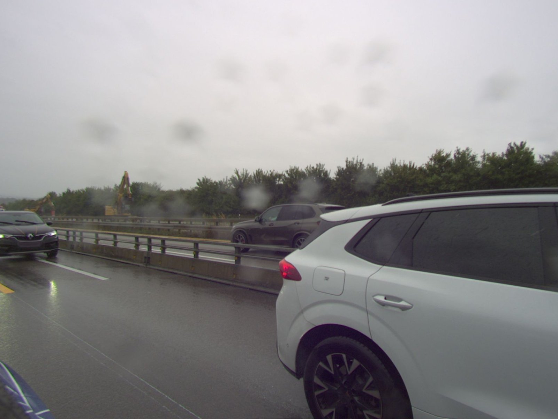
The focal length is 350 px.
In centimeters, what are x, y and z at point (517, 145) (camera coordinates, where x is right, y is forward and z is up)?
(2261, 3232, 594)

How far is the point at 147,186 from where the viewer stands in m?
77.1

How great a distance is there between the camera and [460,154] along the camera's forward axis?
34929mm

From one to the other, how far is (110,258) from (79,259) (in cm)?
188

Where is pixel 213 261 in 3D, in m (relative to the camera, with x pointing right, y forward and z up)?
(-2.02, 10.82, -1.54)

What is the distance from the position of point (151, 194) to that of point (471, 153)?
6283 cm

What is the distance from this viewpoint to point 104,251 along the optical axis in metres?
11.5

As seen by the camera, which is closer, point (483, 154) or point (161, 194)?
point (483, 154)

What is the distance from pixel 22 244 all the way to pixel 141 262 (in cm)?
477

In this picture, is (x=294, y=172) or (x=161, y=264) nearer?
(x=161, y=264)

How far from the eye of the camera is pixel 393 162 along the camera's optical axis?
41158 mm

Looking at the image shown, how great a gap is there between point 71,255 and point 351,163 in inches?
1450

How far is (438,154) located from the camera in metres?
37.3

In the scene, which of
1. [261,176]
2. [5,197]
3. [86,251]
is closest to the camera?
[86,251]

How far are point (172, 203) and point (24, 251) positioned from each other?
195ft

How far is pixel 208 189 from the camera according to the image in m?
64.3

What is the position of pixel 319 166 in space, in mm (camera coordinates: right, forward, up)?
(5612, 48171, 5824)

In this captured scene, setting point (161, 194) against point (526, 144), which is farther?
point (161, 194)

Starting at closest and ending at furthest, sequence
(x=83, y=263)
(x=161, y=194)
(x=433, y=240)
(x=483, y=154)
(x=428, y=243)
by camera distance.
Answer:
(x=433, y=240), (x=428, y=243), (x=83, y=263), (x=483, y=154), (x=161, y=194)

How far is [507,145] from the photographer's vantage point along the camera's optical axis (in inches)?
1285

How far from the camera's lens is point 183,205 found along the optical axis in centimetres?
6594

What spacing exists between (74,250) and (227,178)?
163 feet

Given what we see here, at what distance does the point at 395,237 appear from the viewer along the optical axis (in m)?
2.13
